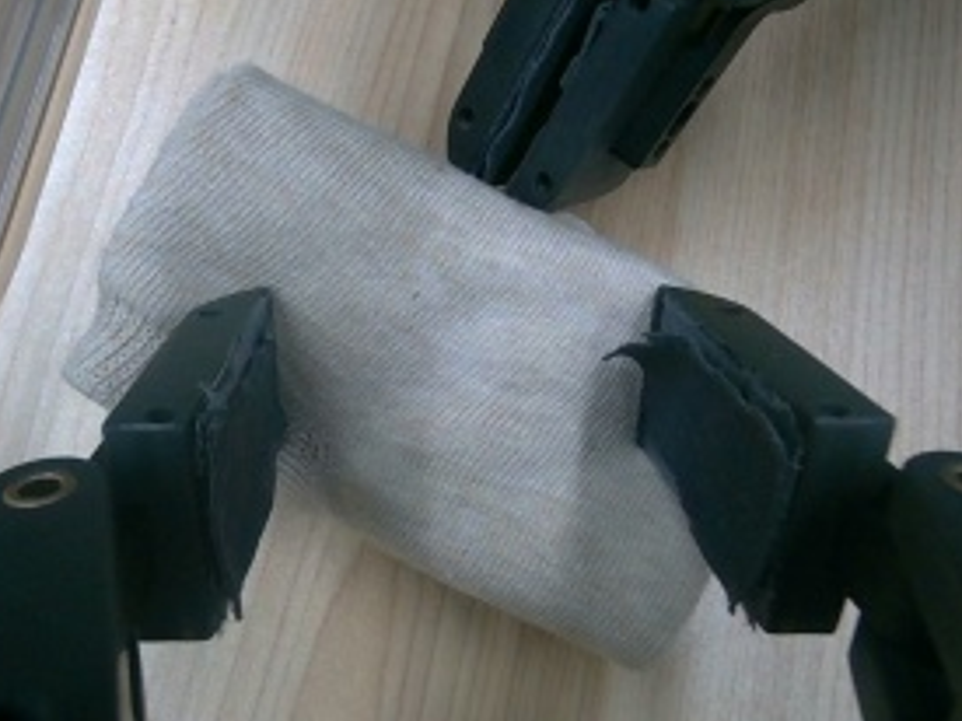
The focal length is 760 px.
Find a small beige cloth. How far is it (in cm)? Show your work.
Location: (456, 302)
Edge pixels: (130, 211), (658, 475)
Span in pixels = √((658 - 130)² + (475 - 211)²) = 590 px
Physical span ≈ 7.5 cm
Distance = focal length × physical span / span in pixels = 760 × 7.5 / 590 = 9.7 cm
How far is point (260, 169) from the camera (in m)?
0.094
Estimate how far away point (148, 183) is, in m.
0.096
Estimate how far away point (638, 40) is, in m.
0.097
